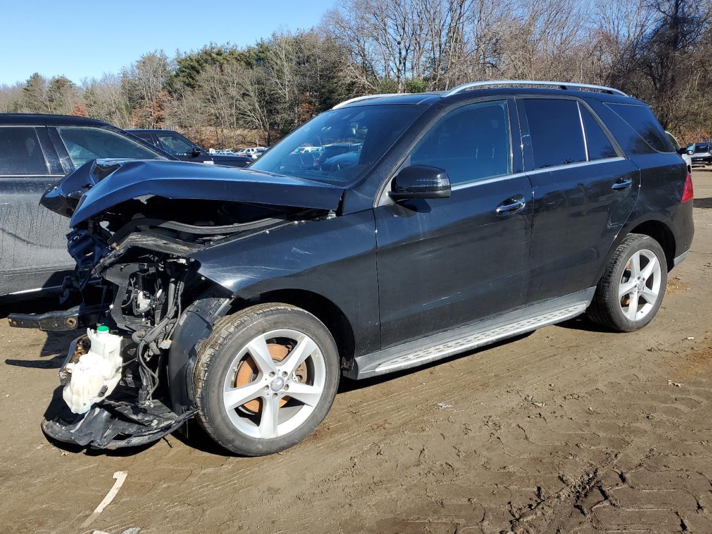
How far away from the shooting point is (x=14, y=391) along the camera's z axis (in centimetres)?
411

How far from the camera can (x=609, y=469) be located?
2874 mm

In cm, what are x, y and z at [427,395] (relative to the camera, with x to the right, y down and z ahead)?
(47, 85, 382)

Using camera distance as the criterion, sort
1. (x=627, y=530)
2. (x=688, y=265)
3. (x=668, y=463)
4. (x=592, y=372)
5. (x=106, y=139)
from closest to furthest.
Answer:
(x=627, y=530), (x=668, y=463), (x=592, y=372), (x=106, y=139), (x=688, y=265)

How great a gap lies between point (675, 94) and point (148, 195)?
4072 centimetres

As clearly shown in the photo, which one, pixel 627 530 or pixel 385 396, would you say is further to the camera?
pixel 385 396

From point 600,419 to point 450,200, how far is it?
1581 millimetres

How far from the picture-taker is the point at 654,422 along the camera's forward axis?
132 inches

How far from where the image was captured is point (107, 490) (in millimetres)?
2881

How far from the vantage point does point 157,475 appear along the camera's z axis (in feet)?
9.87

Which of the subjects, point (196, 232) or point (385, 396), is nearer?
point (196, 232)

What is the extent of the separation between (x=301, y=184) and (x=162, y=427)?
57.8 inches

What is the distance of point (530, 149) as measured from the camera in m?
4.03

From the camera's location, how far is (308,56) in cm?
5183

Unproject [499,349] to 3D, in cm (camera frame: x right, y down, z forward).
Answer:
(114, 66, 461)

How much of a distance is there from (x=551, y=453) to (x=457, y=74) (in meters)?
39.4

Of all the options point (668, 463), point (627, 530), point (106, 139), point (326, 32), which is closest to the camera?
point (627, 530)

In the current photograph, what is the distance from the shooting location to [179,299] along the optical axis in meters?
2.99

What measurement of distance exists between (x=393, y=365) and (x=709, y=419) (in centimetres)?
188

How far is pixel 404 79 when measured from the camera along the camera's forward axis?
1703 inches

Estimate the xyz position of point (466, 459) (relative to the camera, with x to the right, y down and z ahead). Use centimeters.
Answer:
(58, 101, 304)

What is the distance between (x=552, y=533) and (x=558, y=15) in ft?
146

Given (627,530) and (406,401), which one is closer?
(627,530)
